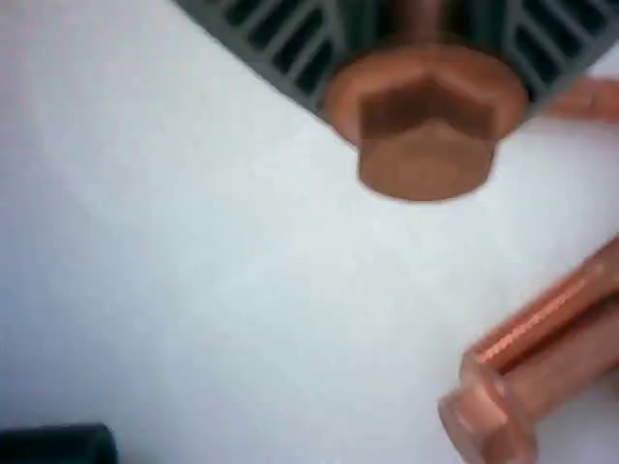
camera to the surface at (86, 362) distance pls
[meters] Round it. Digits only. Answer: 0.24
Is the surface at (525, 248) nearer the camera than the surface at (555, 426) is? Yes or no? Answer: yes
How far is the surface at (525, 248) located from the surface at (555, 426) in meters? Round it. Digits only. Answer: 0.11
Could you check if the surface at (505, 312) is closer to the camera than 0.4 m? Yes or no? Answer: yes
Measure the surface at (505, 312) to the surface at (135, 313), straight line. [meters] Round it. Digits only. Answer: 0.19
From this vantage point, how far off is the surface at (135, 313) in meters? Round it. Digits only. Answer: 0.23
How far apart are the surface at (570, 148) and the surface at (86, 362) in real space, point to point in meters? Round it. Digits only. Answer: 0.26
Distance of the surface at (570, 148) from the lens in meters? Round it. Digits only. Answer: 0.19
